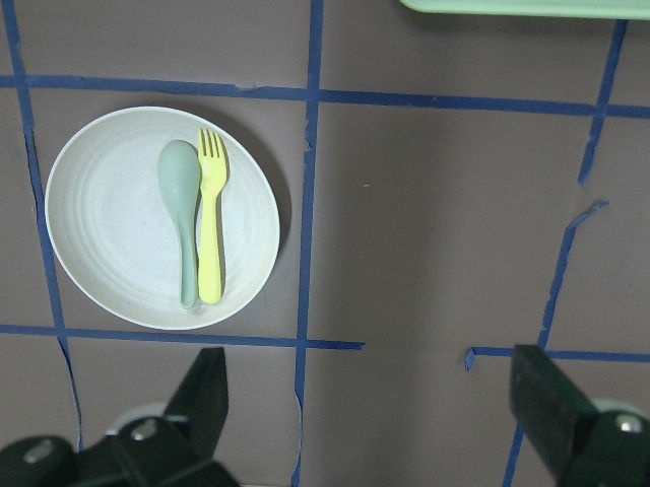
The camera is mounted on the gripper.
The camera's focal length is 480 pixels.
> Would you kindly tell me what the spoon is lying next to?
The yellow fork.
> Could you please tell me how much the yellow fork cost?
I'm sorry, but the price of the fork can't be told from the photo.
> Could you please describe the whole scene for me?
A white plate holding a pale green spoon and a yellow fork sits on a brownish-grey surface marked with a grid of blue tape. Part of a light green object shows at the top edge. Dark gripper fingers are visible at the bottom corners.
> With the gripper opened to 0.5 metres, will the plate at (x=113, y=245) fit between the fingers?
Yep.
> Could you estimate how far the plate at (x=113, y=245) is from the camera, in m? A rough figure will do.
Somewhere near 0.43 metres.
